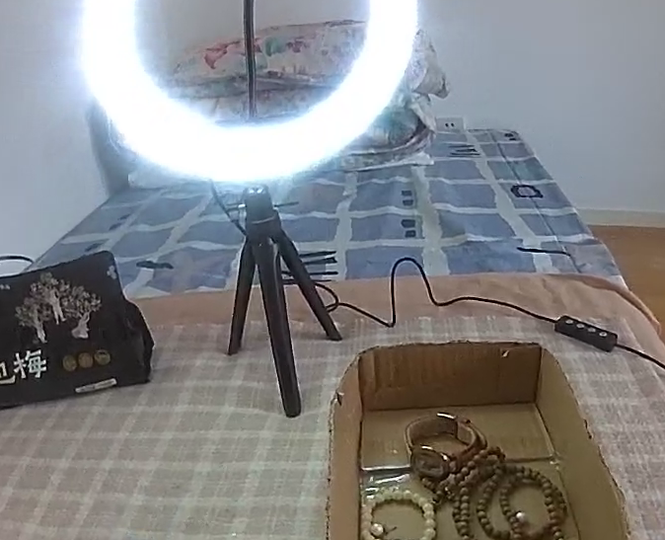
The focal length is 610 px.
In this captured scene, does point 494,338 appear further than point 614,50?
No

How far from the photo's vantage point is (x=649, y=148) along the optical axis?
1.688 meters

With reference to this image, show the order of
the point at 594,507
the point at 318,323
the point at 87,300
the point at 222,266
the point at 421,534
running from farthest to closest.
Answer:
the point at 222,266
the point at 318,323
the point at 87,300
the point at 421,534
the point at 594,507

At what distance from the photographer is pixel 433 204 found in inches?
42.36

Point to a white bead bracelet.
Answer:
[399, 518]

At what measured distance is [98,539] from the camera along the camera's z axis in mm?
415

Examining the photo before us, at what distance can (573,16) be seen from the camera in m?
1.561

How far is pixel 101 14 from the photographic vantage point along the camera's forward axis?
0.426 metres

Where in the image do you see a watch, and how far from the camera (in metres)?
(443, 442), 0.464 metres

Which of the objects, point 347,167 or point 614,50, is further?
point 614,50

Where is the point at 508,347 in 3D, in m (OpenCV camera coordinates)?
(0.147, 0.064, 0.490)

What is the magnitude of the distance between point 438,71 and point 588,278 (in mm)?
690

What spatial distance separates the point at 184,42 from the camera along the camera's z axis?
168.6cm

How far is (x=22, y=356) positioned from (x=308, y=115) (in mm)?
381

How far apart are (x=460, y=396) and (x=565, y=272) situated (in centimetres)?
35.9

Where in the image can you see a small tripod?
[251, 33]

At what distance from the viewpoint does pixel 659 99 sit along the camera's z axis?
161.7 centimetres

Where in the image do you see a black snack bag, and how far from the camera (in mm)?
[38,334], 580 mm

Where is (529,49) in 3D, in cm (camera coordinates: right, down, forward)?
(54.2, -66.0, 162.7)

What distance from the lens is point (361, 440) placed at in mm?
483

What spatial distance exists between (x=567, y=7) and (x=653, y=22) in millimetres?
266
